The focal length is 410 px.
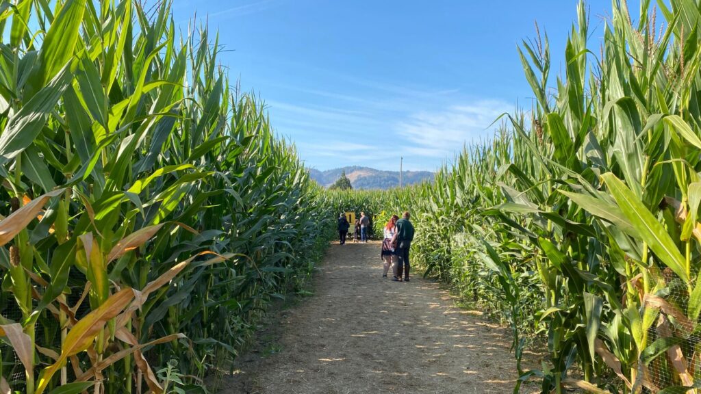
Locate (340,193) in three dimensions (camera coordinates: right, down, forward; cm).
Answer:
(-64, -20, 2652)

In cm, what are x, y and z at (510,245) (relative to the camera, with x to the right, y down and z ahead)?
(146, 45, 373)

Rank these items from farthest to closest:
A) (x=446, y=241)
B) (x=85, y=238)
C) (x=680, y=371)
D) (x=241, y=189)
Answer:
(x=446, y=241), (x=241, y=189), (x=680, y=371), (x=85, y=238)

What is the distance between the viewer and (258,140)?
5.15 metres

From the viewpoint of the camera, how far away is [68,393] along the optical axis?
1.52m

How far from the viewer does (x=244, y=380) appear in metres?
4.06

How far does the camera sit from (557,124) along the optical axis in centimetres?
246

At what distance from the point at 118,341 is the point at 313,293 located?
6200 millimetres

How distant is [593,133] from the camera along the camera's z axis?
2.31 meters

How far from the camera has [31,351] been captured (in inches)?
51.3

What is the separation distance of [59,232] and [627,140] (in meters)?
2.64

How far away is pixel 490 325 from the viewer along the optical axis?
5.96 metres

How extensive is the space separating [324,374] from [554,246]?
2841 mm

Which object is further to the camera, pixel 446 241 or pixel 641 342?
pixel 446 241

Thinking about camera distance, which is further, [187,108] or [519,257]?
[519,257]

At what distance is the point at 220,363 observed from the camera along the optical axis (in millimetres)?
3846

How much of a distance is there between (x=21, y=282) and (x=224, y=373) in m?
3.17

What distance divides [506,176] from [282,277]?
400 cm

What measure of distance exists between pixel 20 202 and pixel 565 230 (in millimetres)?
2803

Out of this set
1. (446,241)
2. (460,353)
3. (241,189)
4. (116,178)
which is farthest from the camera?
(446,241)

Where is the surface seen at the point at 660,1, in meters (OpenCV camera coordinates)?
(1.69, -1.07, 2.23)

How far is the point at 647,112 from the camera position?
2.17m

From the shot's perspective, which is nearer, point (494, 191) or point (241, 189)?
point (241, 189)
